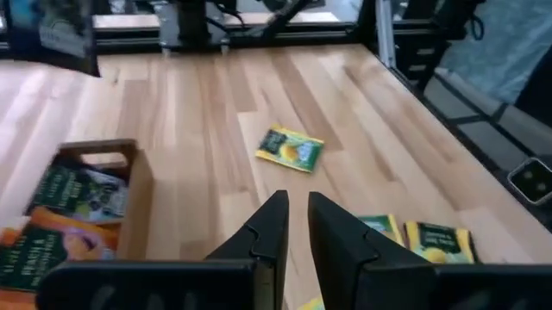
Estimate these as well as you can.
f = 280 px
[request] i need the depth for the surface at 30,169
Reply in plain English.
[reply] Maybe 12.5 in.
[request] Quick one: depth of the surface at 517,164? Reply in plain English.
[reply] I'd say 13.5 in.
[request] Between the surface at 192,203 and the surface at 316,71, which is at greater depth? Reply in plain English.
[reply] The surface at 316,71 is the more distant one.
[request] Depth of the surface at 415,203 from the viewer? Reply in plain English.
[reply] 13.0 in from the camera.
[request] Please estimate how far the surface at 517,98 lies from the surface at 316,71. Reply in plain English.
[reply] Roughly 81.3 in in a straight line.
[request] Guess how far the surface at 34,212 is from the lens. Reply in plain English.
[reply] Somewhere near 7.8 in.
